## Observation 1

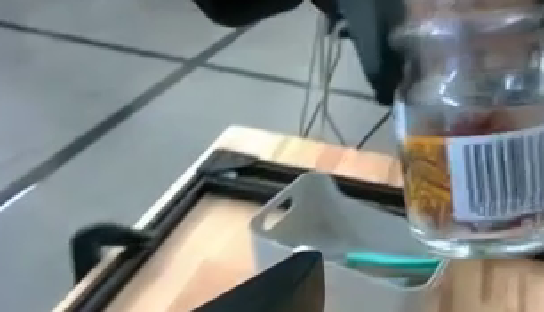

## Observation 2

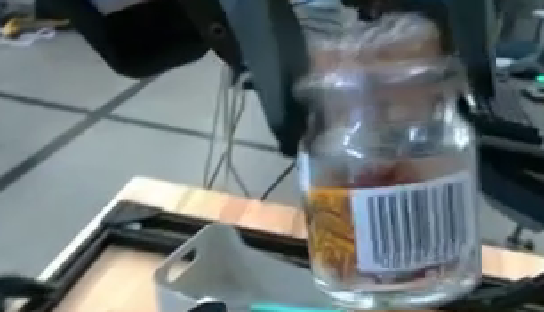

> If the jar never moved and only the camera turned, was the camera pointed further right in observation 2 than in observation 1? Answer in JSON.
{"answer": "yes"}
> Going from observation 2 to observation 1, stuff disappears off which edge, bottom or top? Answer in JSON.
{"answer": "top"}
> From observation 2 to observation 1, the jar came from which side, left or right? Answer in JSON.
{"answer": "left"}
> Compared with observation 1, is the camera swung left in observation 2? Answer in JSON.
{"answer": "no"}
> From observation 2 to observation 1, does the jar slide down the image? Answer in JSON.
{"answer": "no"}
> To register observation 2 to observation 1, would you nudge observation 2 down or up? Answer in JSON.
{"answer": "up"}
